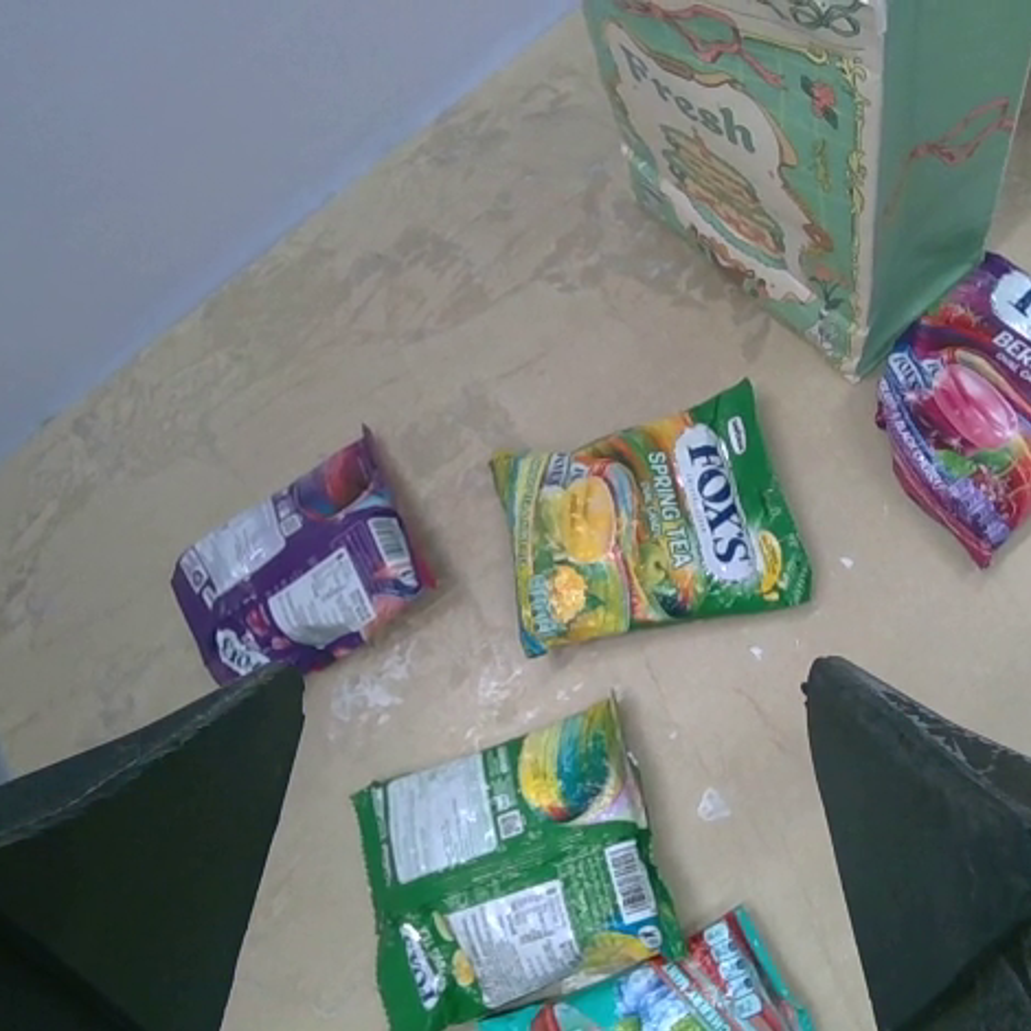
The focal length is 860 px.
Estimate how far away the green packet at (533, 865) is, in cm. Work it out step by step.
Physical span ~ 15.4 cm
Endpoints: (375, 922), (646, 825)
Span in the image = sqrt((646 - 375)**2 + (922 - 825)**2) = 288 px
Depth = focal length * physical span / span in the image = 860 * 15.4 / 288 = 46.0 cm
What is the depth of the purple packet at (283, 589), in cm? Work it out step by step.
Physical span ~ 15.0 cm
Endpoints: (199, 647), (397, 513)
Span in the image = sqrt((397 - 199)**2 + (647 - 513)**2) = 239 px
Depth = focal length * physical span / span in the image = 860 * 15.0 / 239 = 54.0 cm
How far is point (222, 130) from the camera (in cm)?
59.1
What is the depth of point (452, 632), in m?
0.51
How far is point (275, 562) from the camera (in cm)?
51.7
